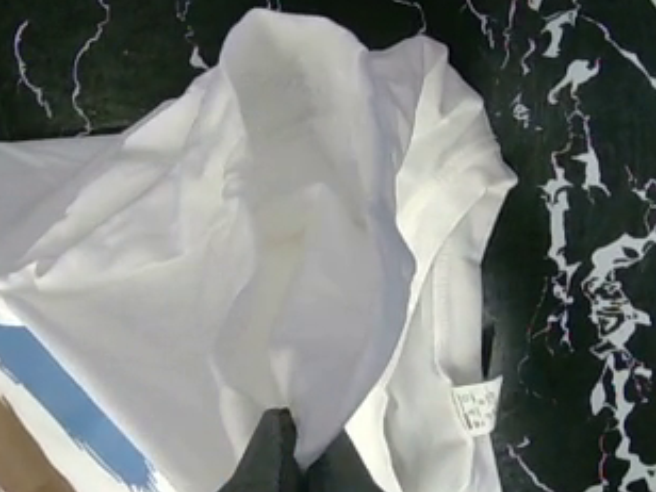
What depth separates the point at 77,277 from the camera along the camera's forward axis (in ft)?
0.989

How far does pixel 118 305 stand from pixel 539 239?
181 millimetres

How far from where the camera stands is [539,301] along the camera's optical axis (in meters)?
0.371

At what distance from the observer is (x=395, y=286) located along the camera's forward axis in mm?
153

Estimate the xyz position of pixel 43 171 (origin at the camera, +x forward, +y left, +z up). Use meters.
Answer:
(0.360, 0.122, 0.032)

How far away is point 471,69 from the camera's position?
34.8 centimetres

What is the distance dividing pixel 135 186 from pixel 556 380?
20.8cm

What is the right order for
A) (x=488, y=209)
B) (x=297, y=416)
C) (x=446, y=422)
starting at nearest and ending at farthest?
(x=297, y=416) → (x=488, y=209) → (x=446, y=422)

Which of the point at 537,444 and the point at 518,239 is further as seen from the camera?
the point at 537,444

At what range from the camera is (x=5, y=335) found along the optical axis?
39.6 centimetres

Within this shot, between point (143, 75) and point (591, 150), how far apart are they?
0.623 feet

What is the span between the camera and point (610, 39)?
0.340 metres

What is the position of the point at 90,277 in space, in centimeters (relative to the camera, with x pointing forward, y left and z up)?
(30.0, 8.6, -1.2)

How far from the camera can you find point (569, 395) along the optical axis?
1.251 feet

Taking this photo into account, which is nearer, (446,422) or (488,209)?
(488,209)

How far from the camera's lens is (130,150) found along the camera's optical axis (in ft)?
0.996

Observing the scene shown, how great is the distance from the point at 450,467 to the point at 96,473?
17.8 cm

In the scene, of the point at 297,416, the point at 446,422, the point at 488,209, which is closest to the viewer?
the point at 297,416

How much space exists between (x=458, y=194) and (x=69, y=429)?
0.224 m

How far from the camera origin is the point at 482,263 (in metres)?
0.369

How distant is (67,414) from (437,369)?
184 mm

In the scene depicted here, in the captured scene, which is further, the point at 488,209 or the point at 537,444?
the point at 537,444

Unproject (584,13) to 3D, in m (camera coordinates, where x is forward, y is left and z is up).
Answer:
(0.338, -0.101, 0.091)
